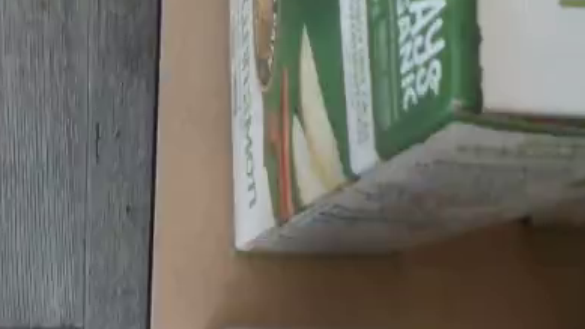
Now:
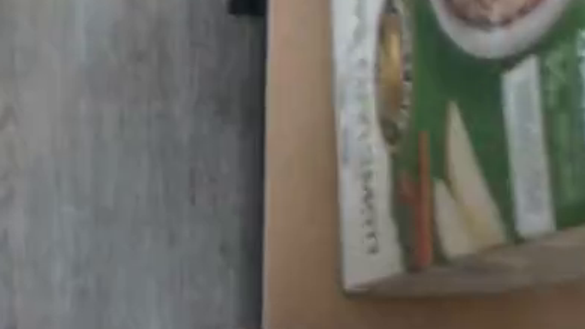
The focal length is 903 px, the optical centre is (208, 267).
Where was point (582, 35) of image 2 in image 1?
out of view
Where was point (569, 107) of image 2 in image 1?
[386, 16]
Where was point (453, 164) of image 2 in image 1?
[305, 99]
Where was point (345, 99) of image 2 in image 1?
[235, 46]
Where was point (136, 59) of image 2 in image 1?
[38, 7]
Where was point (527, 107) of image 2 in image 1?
[356, 23]
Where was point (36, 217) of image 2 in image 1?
out of view
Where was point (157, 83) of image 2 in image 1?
[61, 33]
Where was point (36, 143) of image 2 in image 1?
out of view
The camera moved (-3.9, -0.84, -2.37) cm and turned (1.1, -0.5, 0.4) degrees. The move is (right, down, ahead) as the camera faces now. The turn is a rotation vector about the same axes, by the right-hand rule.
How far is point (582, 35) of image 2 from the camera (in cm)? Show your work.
Same point in image 1: out of view, so can't triangulate
Depth by eye ≈ 17.2 cm
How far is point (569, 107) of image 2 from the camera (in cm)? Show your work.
Same point in image 1: (386, 16)
Lens distortion: small
Without the rotation = (386, 16) rotated by (-1.1, 0.5, -0.4) degrees = (392, 33)
Shift in x = 392 - 569 = -177 px
Pixels from centre = 392 - 208 = 184 px
Depth = (focal length × move right - pixels from centre × move ahead) / shift = (903 × (-3.9) - 184 × (-2.37)) / (-177) = (-3521.7 - (-436.08)) / (-177) = -3085.62 / (-177) = 17.4 cm
